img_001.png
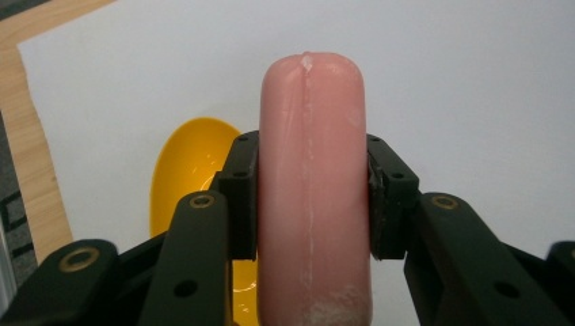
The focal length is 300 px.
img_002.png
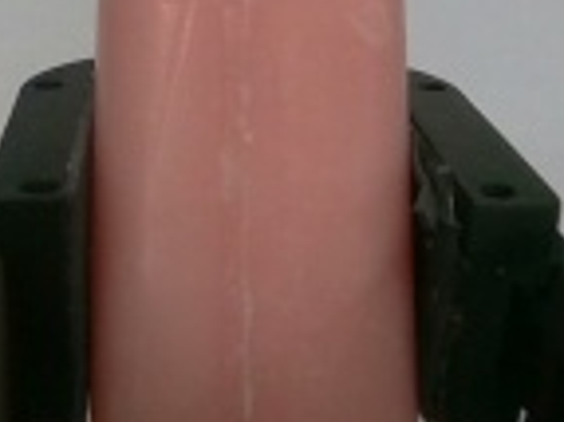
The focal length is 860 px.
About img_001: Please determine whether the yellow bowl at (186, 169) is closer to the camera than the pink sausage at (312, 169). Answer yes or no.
No
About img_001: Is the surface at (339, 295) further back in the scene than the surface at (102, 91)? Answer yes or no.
No
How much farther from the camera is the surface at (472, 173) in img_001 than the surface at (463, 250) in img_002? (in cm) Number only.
14.2
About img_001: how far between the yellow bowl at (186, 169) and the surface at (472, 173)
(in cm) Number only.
20.2
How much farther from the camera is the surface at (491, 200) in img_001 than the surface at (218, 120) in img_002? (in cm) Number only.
14.3
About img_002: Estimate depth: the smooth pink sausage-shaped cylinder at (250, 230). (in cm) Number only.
6.7
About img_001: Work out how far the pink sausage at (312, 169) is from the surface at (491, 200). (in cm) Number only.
20.2
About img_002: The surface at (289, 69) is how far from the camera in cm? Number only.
6.7
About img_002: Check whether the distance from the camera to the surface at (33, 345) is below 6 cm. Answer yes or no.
No
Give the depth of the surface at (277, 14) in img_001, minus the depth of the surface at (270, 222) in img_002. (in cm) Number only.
20.0
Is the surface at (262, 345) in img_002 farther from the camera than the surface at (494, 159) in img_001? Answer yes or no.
No
